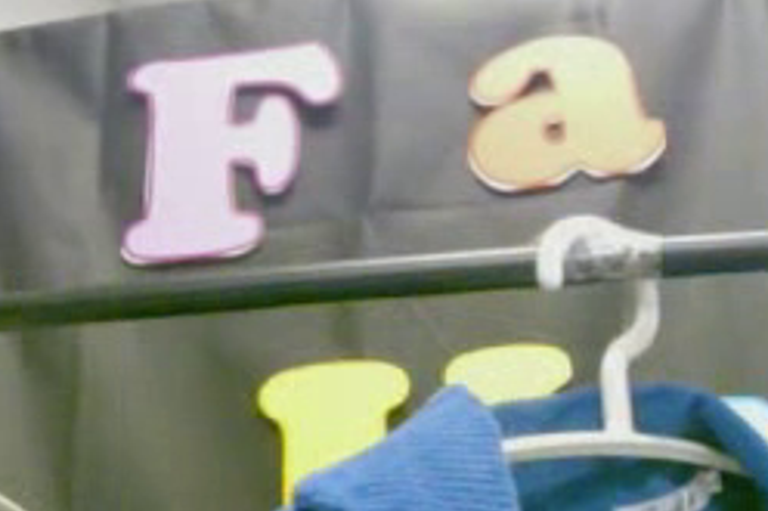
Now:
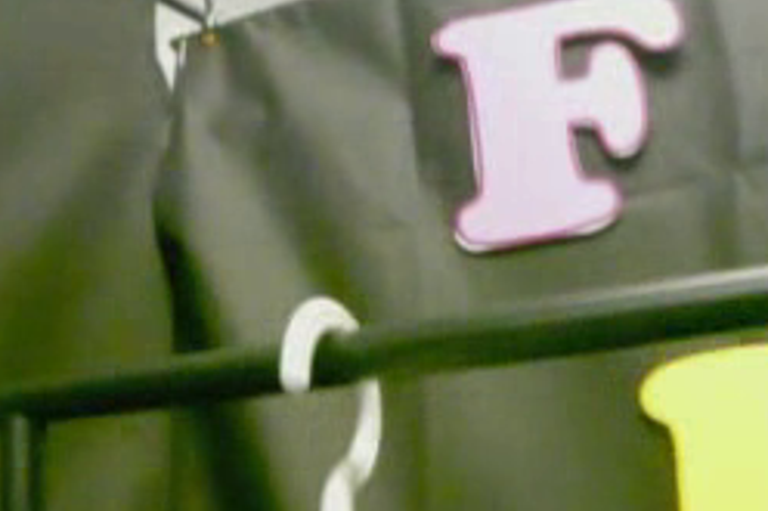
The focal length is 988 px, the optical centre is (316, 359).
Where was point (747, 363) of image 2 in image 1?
[349, 375]
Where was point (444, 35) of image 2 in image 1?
[139, 74]
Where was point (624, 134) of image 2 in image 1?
[274, 175]
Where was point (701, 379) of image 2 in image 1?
[309, 386]
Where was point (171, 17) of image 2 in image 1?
out of view
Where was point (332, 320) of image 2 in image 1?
out of view
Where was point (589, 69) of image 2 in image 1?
[256, 116]
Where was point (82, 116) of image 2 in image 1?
out of view
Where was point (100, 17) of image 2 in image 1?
out of view
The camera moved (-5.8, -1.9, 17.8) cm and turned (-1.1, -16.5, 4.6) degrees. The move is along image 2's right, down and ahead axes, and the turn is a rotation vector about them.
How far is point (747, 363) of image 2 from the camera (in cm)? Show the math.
In image 1: (349, 375)
Lens distortion: too large to triangulate
Depth ≈ 82.0 cm
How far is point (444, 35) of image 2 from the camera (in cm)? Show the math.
In image 1: (139, 74)
Lens distortion: too large to triangulate
Depth ≈ 110.9 cm
